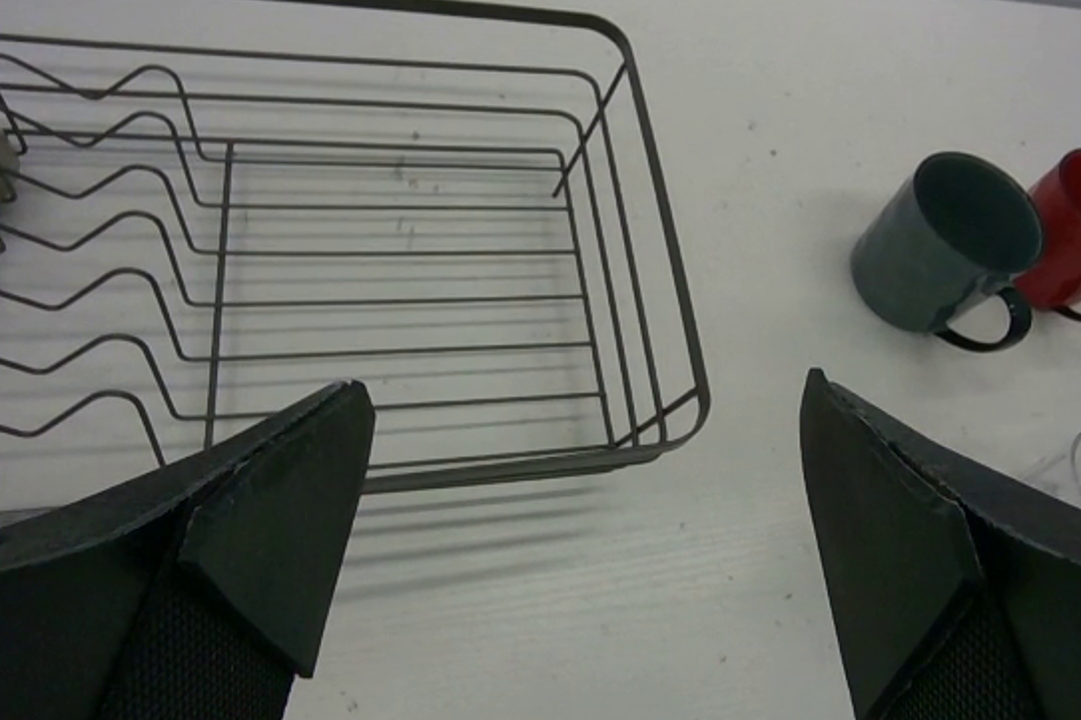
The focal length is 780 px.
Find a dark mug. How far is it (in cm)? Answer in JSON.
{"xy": [948, 246], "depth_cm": 44.5}
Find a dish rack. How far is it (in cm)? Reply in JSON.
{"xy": [282, 188], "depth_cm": 45.3}
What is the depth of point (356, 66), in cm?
51.3
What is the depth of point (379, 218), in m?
0.459
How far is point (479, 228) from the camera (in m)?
0.473
